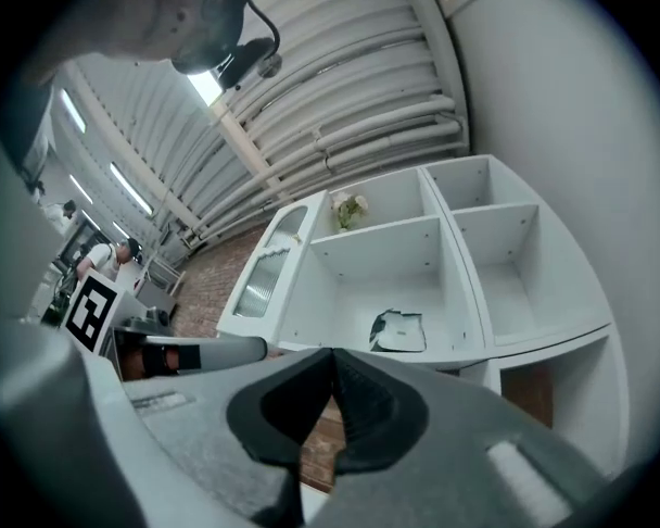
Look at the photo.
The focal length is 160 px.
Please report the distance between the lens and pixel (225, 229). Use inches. 84.5 in
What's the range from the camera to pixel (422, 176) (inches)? 20.0 in
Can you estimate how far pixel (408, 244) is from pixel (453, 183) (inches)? 16.0 in
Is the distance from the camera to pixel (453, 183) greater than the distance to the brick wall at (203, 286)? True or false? false
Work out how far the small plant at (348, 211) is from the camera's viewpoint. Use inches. 25.5 in
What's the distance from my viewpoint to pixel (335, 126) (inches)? 51.5 in
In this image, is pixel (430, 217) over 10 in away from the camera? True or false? true
